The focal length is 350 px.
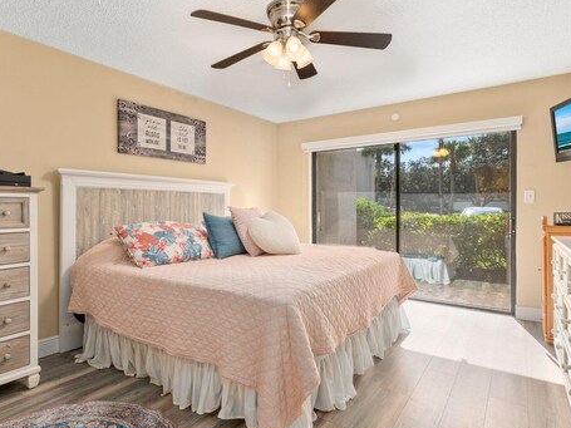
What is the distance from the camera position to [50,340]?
8.65 ft

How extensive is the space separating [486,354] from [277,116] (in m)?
3.52

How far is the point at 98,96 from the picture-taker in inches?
115

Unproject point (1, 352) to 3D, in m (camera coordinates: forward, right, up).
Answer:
(2.00, -1.65, -0.80)

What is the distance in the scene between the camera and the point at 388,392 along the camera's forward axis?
7.17 ft

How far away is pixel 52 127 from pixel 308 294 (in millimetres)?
2348

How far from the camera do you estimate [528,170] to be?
351 centimetres

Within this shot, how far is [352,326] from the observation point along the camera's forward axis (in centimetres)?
214

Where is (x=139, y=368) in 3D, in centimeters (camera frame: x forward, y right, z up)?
(233, -97, -102)

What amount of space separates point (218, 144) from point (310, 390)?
10.4ft

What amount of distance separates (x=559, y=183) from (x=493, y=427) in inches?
100

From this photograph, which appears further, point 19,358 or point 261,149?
point 261,149

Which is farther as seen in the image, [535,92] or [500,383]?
[535,92]

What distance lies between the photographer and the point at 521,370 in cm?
247

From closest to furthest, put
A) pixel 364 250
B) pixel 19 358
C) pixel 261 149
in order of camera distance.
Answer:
pixel 19 358
pixel 364 250
pixel 261 149

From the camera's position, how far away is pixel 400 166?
4.27 meters

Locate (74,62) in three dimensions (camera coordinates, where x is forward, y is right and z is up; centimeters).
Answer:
(274, -172, 124)

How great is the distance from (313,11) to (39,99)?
214 cm

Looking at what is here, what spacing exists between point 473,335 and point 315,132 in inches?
119

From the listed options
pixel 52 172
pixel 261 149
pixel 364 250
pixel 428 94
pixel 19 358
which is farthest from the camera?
pixel 261 149

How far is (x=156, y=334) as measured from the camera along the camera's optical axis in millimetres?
2053

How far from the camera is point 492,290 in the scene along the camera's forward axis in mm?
3830
